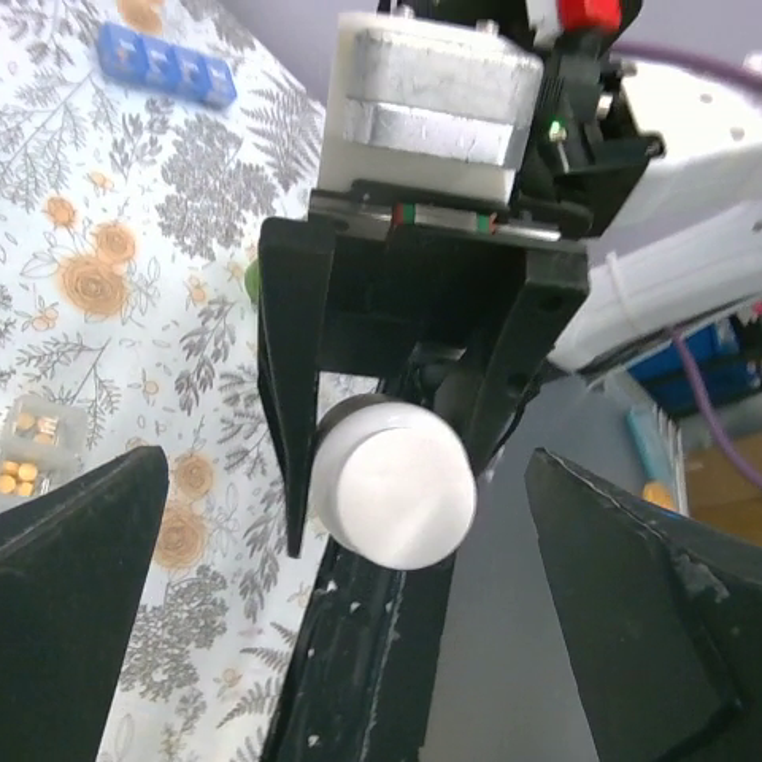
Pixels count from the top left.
The white cap is approximately 5 centimeters in width.
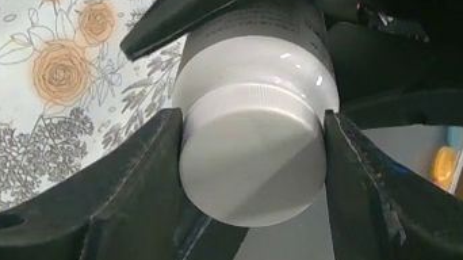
The white pill bottle is approximately 4 centimeters in width.
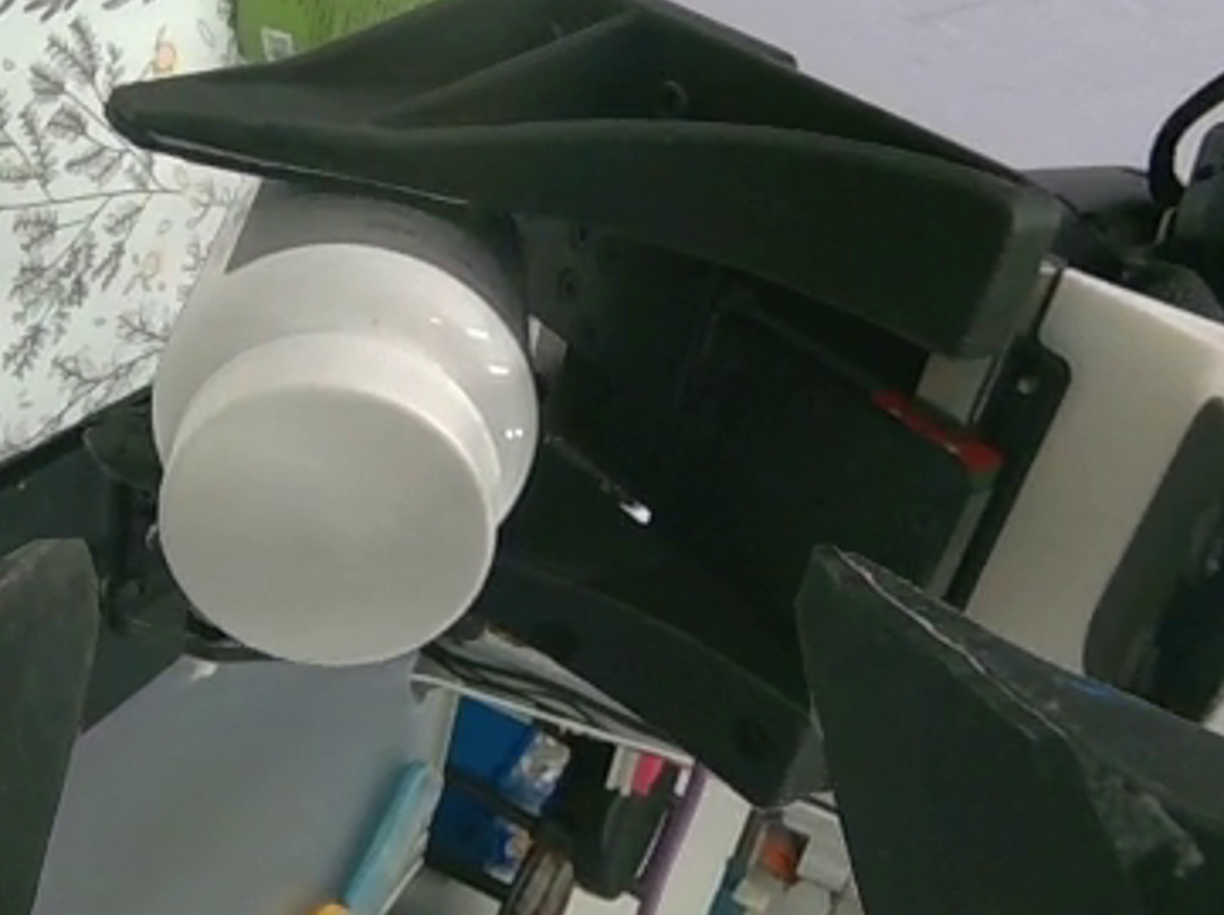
The white bottle is approximately 5 centimeters in width.
